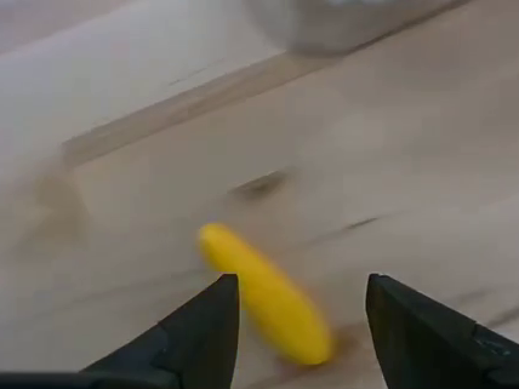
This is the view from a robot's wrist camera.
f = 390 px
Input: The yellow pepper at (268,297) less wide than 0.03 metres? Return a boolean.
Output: true
